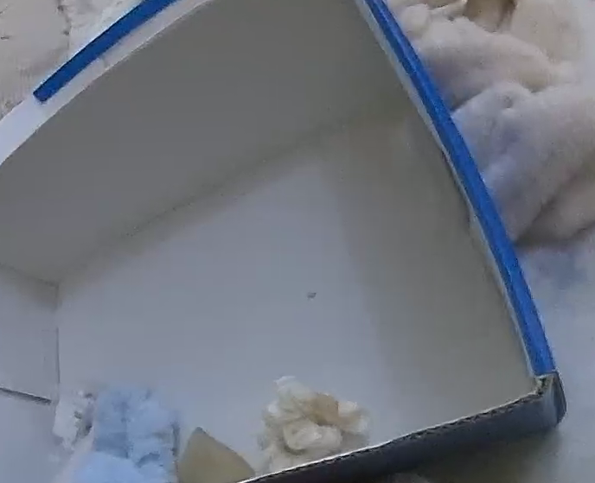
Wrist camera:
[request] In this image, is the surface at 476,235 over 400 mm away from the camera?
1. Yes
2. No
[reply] 2
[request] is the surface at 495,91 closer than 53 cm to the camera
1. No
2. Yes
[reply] 2
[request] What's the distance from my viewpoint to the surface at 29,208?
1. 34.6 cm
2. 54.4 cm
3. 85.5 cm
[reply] 1
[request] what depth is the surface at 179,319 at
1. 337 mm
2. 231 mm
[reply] 1
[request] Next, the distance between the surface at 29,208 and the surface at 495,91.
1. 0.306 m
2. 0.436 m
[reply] 1
